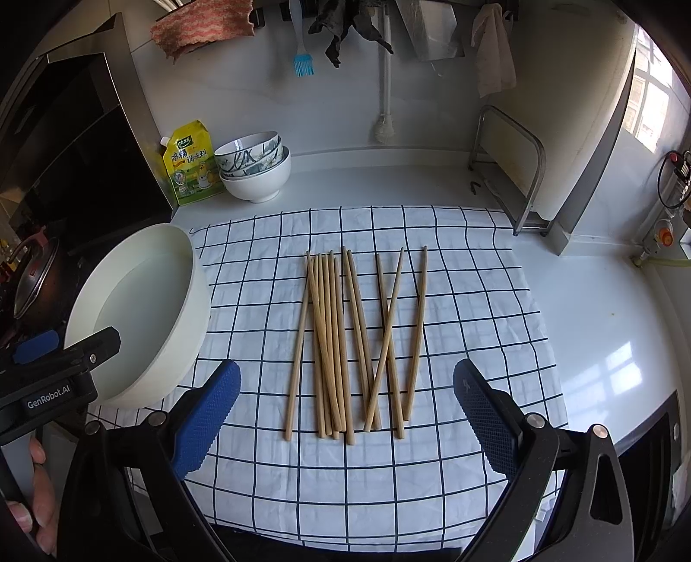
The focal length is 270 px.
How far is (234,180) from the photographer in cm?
38.3

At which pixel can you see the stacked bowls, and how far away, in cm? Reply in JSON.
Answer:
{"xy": [255, 167], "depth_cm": 37.4}

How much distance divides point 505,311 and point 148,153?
0.682 m

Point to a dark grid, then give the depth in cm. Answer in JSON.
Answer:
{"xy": [454, 311], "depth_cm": 30.8}

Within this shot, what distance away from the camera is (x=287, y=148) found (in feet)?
1.408

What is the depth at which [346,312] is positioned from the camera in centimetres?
31.9

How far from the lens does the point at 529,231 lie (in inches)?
14.96

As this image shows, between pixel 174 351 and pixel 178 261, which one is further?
pixel 178 261

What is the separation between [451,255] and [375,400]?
0.229 metres

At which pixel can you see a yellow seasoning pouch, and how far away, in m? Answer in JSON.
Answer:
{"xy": [190, 164], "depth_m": 0.446}

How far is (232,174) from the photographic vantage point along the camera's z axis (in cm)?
38.1

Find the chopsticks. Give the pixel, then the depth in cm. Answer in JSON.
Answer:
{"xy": [341, 337], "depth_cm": 29.6}

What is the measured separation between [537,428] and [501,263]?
34.3cm

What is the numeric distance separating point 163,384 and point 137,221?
47.5cm

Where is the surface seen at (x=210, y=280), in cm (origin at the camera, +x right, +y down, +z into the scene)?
(-20.6, -2.2, 36.4)

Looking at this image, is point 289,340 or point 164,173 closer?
point 289,340

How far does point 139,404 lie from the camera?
22.0 centimetres

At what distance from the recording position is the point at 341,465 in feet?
0.730

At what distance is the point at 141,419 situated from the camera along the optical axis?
244 mm

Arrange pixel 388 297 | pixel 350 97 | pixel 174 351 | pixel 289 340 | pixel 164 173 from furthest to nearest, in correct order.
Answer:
pixel 164 173 → pixel 350 97 → pixel 388 297 → pixel 289 340 → pixel 174 351

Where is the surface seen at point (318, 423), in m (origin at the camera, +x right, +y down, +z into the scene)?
(-0.029, 0.129, 0.246)
